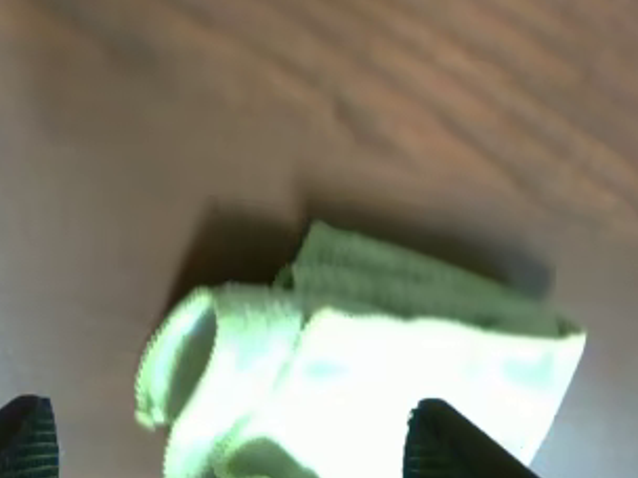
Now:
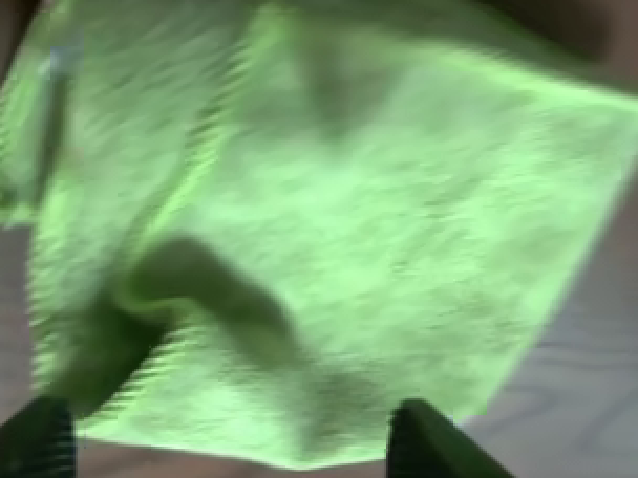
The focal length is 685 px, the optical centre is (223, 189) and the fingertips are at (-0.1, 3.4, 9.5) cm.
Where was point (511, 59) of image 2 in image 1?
[471, 326]
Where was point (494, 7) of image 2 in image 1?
[464, 264]
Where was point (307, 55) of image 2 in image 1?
[347, 333]
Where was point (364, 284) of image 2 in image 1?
[378, 467]
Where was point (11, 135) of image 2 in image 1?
[156, 371]
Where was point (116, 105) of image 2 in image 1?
[232, 363]
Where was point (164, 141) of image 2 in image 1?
[258, 382]
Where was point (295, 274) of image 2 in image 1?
[333, 461]
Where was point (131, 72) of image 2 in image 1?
[243, 345]
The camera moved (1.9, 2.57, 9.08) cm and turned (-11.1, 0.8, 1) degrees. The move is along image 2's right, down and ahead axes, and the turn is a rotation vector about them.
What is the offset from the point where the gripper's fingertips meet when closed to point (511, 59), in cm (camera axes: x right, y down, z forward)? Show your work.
Match in image 1: (471, 326)
Lens distortion: small
Without the rotation = (471, 326) rotated by (11.1, -0.8, -1) degrees = (457, 187)
Shift in y = 187 - 59 = 128 px
Pixels from centre = 187 - 189 = -2 px
Depth = (focal length * move down - pixels from centre * move ahead) / shift = (685 * 2.57 - (-2) * 9.08) / 128 = (1760.45 - (-18.16)) / 128 = 1778.61 / 128 = 13.9 cm
Right of the camera = (x - centre x) * depth / focal length = (511 - 223) * 13.9 / 685 = 5.8 cm
Down from the camera = (y - centre y) * depth / focal length = (59 - 189) * 13.9 / 685 = -2.6 cm
Offset = (right, down, depth) - fingertips = (5.8, -2.6, 13.9) - (-0.1, 3.4, 9.5) = (5.9, -6.0, 4.4) cm
Is that point where the fingertips would close? no
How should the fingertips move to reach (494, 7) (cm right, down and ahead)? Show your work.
Match in image 1: (464, 264)
Lens distortion: small
Without the rotation = (464, 264) rotated by (11.1, -0.8, -1) degrees = (453, 127)
Shift in y = 127 - 7 = 120 px
Pixels from centre = 127 - 189 = -62 px
Depth = (focal length * move down - pixels from centre * move ahead) / shift = (685 * 2.57 - (-62) * 9.08) / 120 = (1760.45 - (-562.96)) / 120 = 2323.41 / 120 = 19.4 cm
Right of the camera = (x - centre x) * depth / focal length = (494 - 223) * 19.4 / 685 = 7.7 cm
Down from the camera = (y - centre y) * depth / focal length = (7 - 189) * 19.4 / 685 = -5.2 cm
Offset = (right, down, depth) - fingertips = (7.7, -5.2, 19.4) - (-0.1, 3.4, 9.5) = (7.8, -8.6, 9.9) cm
Is that point where the fingertips would close? no
